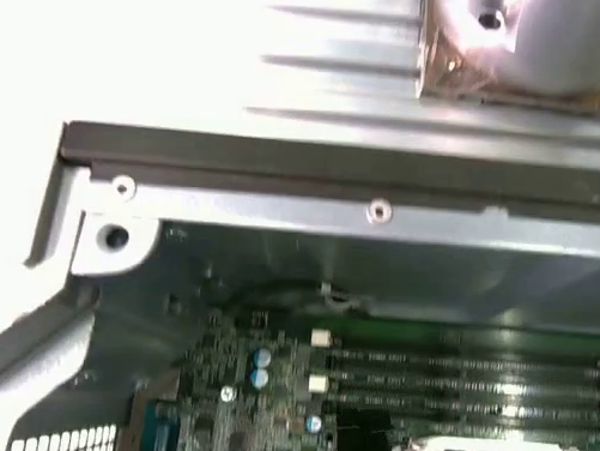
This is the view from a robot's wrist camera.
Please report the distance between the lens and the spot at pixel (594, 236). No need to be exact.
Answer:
9 centimetres
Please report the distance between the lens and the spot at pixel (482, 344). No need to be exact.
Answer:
23 centimetres
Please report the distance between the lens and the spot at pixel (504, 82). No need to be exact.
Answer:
29 centimetres
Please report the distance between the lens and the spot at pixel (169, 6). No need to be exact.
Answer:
33 centimetres
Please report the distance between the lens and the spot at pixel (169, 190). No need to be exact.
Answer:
10 centimetres
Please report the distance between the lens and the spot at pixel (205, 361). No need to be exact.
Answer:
23 centimetres
